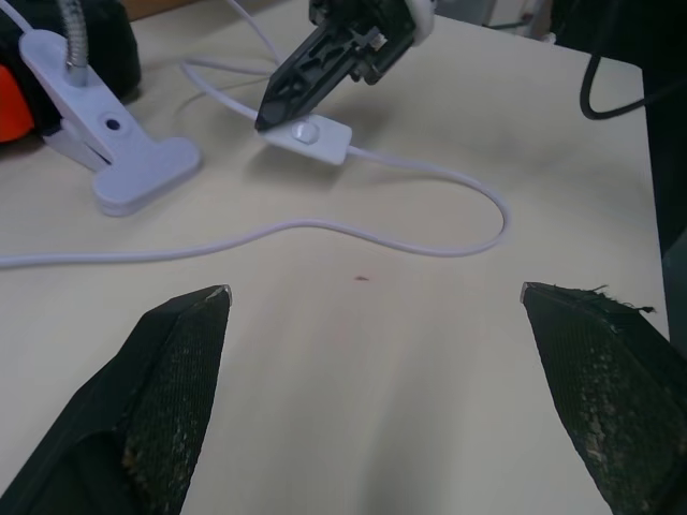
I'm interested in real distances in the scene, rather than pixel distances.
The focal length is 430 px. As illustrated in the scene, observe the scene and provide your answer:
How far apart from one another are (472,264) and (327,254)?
84 millimetres

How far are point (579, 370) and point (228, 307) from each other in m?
0.08

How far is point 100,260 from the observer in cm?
21.9

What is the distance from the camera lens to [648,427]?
0.06 metres

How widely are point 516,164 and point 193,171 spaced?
234 millimetres

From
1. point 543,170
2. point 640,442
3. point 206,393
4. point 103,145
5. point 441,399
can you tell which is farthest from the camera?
point 543,170

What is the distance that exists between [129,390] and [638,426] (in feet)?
0.25

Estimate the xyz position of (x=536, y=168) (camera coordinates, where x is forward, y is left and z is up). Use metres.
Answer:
(0.320, -0.147, 0.069)

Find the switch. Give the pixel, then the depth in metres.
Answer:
(309, 136), 0.251 metres

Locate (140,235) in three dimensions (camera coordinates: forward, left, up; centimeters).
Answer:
(23.5, 11.3, 1.4)

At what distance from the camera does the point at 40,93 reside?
0.843ft

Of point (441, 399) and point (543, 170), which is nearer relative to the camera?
point (441, 399)

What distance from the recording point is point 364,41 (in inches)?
9.24

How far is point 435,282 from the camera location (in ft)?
0.76

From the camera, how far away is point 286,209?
26.2cm

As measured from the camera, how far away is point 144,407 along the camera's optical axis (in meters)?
0.06

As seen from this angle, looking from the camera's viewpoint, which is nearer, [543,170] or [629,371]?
[629,371]

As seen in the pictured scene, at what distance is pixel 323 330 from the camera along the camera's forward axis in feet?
0.67
